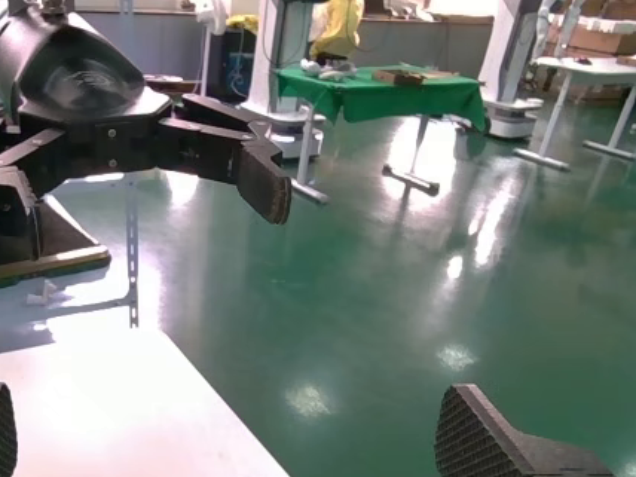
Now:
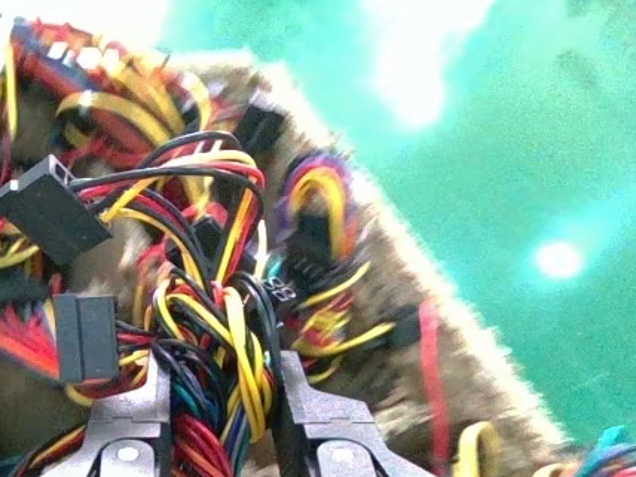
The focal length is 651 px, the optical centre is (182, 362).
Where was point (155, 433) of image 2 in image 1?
out of view
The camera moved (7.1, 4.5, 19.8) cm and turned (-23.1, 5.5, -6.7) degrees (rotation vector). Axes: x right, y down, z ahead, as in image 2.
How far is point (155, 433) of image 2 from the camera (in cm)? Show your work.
In image 1: out of view, so can't triangulate
Estimated depth: about 11.6 cm
